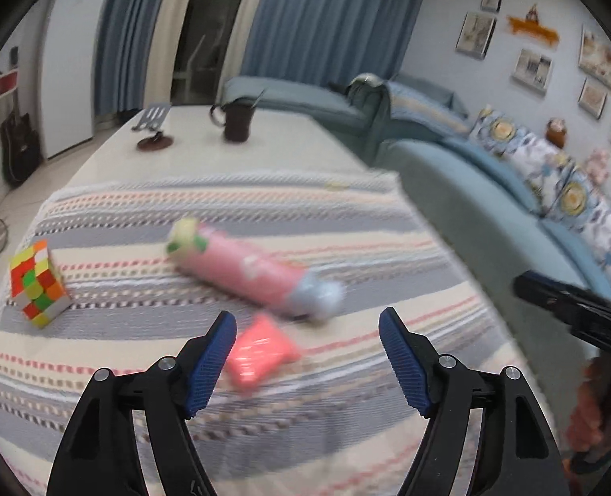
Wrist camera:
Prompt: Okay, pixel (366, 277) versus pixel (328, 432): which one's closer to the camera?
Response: Pixel (328, 432)

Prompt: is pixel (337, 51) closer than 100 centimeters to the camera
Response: No

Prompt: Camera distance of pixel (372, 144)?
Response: About 118.0 centimeters

